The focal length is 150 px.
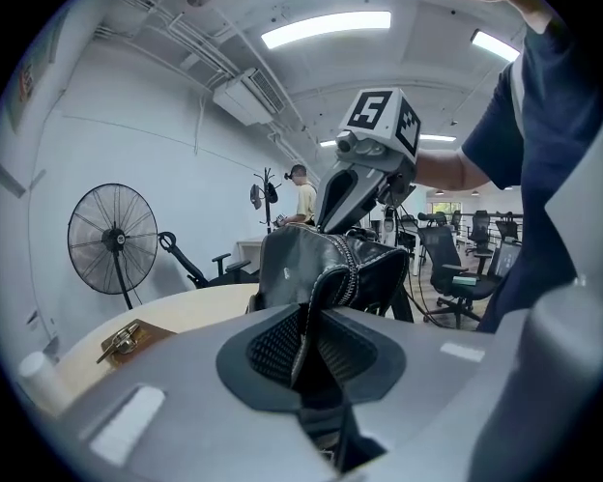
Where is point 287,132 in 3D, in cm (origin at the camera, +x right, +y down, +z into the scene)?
(-32.3, -238.7, 274.9)

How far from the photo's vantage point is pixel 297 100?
7.052 feet

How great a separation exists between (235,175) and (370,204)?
101.09 inches

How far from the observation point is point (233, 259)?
7.296 feet

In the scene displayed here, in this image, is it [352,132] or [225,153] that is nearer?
[352,132]

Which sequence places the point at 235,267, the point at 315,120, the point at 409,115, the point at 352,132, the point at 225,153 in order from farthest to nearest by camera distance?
1. the point at 315,120
2. the point at 225,153
3. the point at 235,267
4. the point at 352,132
5. the point at 409,115

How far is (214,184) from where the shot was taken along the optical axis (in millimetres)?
1825

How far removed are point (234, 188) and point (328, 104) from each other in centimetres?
263.9

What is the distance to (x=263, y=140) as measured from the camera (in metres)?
2.79

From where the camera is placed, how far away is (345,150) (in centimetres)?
16.6

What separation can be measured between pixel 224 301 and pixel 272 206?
9.881 ft

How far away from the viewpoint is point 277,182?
3506mm

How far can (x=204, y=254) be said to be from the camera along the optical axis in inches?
67.80

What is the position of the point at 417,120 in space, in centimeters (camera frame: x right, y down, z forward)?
(13.6, -14.1, 11.0)

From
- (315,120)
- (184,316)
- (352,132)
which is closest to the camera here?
(352,132)

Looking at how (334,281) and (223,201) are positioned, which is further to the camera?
(223,201)

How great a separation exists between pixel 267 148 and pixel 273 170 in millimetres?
554

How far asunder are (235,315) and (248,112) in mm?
2666

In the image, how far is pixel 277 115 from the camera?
2.30 metres

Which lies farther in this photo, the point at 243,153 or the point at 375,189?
the point at 243,153

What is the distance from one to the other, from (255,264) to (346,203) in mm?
2793

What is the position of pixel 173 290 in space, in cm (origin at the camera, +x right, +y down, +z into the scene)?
(-143.9, 56.7, 130.5)

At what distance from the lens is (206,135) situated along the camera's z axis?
1547mm
